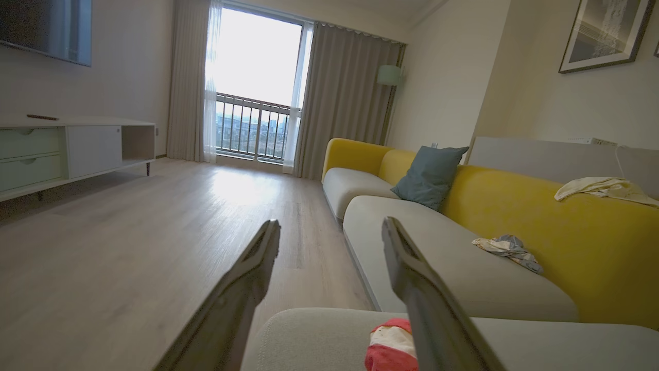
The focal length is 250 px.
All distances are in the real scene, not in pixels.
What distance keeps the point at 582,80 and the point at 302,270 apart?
197.4cm

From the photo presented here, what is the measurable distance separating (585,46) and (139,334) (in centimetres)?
259.6

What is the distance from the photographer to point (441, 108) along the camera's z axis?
241.5cm

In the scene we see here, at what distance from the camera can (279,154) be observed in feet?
12.197

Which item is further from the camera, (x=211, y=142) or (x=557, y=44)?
(x=211, y=142)

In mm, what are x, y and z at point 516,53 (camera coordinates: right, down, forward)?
(1392, -978, 1838)

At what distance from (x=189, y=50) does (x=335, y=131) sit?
6.751 ft

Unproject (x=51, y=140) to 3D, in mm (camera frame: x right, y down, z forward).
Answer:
(-1468, -239, 1287)

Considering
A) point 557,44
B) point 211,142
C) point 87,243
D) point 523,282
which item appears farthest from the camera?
point 211,142

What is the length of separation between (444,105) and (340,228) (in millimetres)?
1545

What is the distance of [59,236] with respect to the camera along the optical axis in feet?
3.820

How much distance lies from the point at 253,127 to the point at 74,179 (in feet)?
7.506

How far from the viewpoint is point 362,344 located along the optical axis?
433mm

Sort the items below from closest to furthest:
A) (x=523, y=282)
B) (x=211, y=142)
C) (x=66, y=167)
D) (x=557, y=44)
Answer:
(x=523, y=282)
(x=66, y=167)
(x=557, y=44)
(x=211, y=142)

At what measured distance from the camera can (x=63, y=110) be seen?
1682mm

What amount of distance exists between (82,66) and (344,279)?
7.755 ft

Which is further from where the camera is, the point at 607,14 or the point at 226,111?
the point at 226,111

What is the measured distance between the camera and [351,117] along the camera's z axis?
3596 mm

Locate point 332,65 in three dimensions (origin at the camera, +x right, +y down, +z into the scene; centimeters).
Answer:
(5.1, -162.2, 342.0)

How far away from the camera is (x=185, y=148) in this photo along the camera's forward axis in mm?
3257

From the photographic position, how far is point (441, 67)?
2521 mm

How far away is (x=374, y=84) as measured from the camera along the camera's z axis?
356.0cm

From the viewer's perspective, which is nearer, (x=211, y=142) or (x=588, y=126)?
(x=588, y=126)
